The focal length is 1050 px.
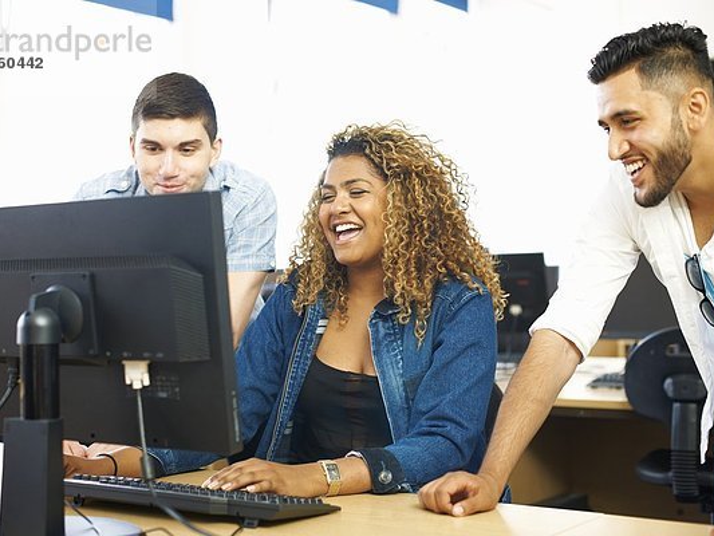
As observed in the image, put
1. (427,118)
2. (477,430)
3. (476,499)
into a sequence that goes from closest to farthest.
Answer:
(476,499) < (477,430) < (427,118)

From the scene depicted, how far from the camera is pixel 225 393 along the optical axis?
1362mm

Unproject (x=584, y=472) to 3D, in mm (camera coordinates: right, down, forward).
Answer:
(930, 834, 4282)

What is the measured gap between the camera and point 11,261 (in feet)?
4.86

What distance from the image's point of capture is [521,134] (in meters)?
7.04

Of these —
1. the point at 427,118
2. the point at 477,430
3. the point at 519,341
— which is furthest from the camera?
the point at 427,118

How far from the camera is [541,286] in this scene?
422 centimetres

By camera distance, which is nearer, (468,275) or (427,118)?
(468,275)

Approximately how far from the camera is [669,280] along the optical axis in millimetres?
2168

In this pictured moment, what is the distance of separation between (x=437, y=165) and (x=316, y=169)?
3297 millimetres

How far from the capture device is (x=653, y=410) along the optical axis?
3421 millimetres

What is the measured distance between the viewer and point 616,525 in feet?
5.05

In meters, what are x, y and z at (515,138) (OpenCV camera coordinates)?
(1.06, -0.87, 7.06)

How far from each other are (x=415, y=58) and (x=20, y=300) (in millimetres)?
5335

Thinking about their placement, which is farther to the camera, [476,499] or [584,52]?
[584,52]

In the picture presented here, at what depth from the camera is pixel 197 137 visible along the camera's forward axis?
257cm

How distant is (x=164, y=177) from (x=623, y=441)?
2466 millimetres

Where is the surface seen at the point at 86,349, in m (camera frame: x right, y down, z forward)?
(-0.36, 0.11, 1.38)

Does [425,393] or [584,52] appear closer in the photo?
[425,393]

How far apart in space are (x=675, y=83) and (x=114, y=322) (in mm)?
1249

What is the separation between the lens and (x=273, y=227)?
2765mm

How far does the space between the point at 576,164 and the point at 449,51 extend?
1.12m

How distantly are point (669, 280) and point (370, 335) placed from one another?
0.63 meters
